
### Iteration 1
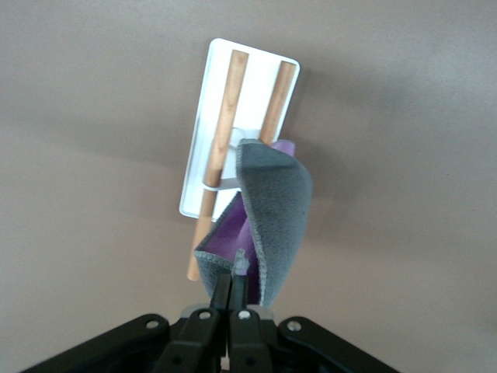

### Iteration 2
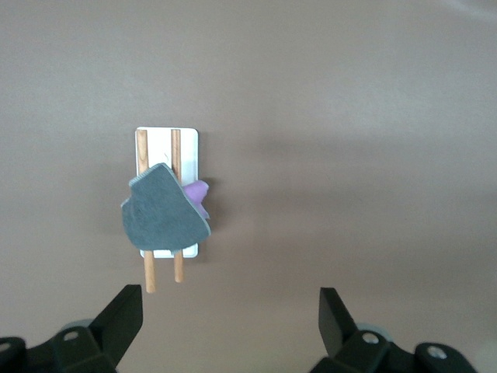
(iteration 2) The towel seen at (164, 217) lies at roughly 42.2 cm from the camera.
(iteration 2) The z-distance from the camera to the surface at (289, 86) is 53.4 cm.
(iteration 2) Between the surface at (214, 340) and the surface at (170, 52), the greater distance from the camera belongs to the surface at (214, 340).
